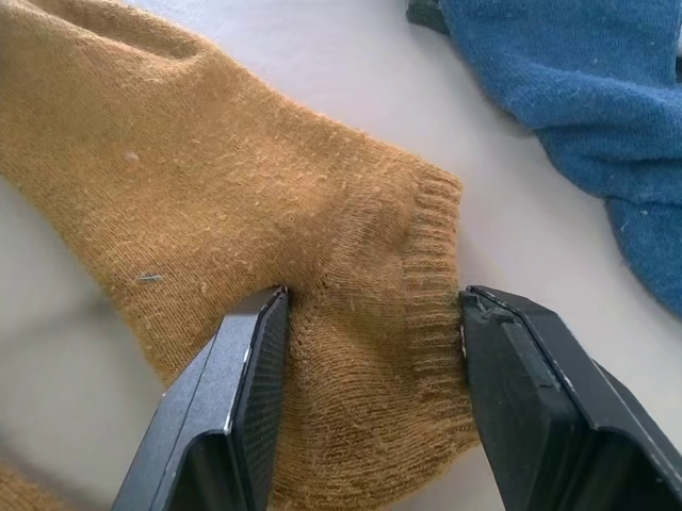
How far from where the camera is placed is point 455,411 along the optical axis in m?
0.092

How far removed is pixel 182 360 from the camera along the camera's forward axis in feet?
0.299

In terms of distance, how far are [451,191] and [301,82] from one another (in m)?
0.068

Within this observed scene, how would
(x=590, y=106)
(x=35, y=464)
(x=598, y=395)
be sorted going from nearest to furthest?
(x=598, y=395) → (x=35, y=464) → (x=590, y=106)

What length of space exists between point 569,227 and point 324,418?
103 millimetres

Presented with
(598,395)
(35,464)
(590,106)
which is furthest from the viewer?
(590,106)

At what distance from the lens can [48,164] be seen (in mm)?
109

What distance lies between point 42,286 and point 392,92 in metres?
0.123

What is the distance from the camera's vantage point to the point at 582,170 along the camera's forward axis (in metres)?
0.138

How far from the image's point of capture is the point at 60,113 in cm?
11.2

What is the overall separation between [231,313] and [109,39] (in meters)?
0.095

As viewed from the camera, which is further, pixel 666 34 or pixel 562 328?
pixel 666 34

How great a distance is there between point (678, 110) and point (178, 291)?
0.148m

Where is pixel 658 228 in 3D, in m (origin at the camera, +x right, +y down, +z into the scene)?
(0.101, -0.009, 0.130)

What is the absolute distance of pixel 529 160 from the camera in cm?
14.5

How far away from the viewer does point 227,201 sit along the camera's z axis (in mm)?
107

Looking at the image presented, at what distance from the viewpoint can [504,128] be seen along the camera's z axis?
150 millimetres

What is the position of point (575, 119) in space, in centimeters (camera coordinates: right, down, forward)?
(7.4, -4.2, 12.8)

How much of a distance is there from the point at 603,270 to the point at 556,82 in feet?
0.201

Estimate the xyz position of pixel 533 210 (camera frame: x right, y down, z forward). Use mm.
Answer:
(65, -15, 137)

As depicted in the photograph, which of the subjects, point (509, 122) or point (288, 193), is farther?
point (509, 122)

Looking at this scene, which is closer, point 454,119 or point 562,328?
point 562,328

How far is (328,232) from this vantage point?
10.2 cm
